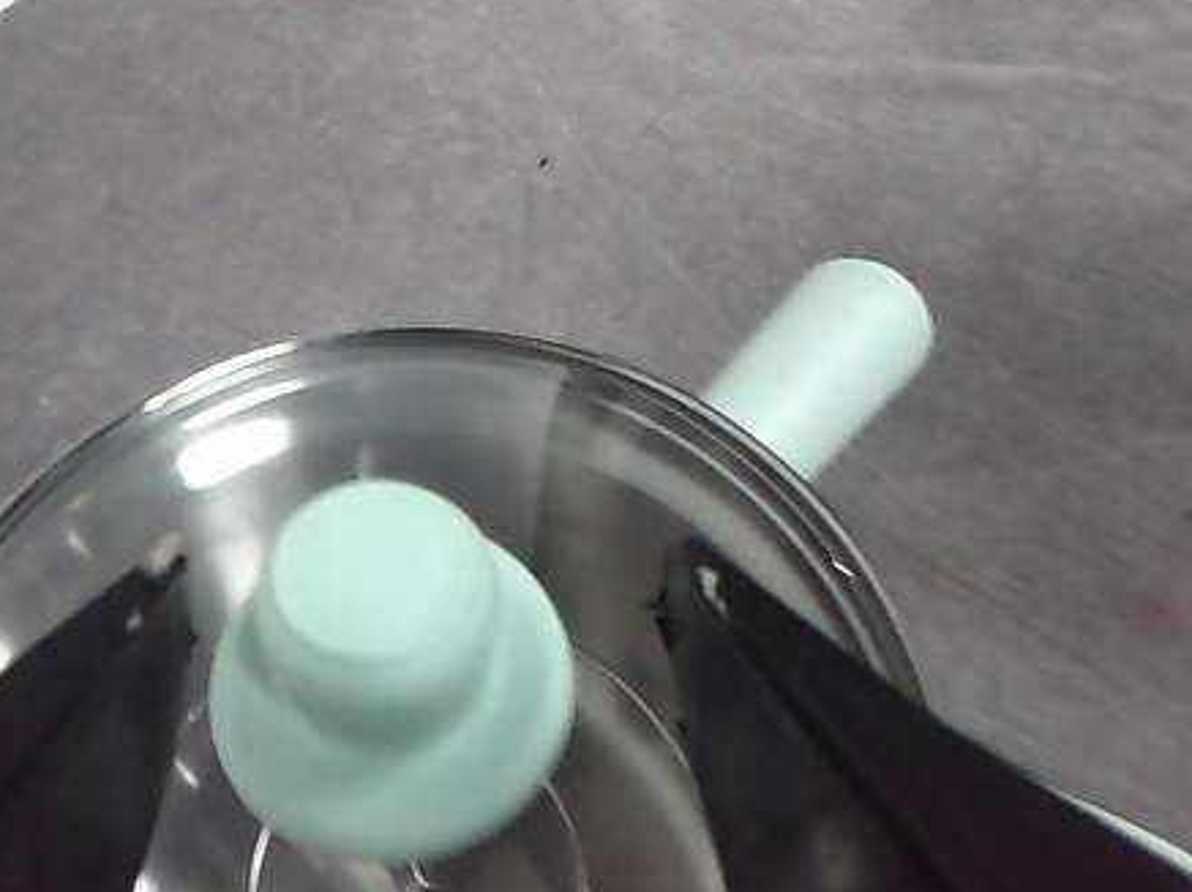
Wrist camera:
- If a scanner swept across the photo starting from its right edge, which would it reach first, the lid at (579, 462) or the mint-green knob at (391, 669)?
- The lid.
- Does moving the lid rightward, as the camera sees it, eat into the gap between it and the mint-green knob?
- No.
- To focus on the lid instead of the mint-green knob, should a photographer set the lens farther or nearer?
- Farther.
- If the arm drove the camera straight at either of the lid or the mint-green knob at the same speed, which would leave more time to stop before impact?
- The lid.
